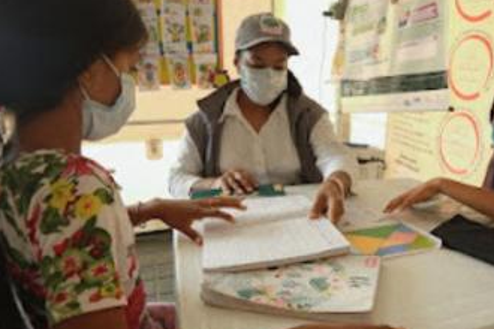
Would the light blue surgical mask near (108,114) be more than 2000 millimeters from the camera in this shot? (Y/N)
N.
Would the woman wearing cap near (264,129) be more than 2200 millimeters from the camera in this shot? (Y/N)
N.
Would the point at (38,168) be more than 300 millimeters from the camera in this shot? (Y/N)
Y.
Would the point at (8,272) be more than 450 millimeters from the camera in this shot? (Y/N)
Y.
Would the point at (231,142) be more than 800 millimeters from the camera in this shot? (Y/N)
Y.
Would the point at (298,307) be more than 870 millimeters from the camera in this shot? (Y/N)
N.
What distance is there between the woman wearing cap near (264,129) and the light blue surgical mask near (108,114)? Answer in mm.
~850 millimeters.
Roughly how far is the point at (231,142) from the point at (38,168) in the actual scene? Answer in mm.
~1007 millimeters.
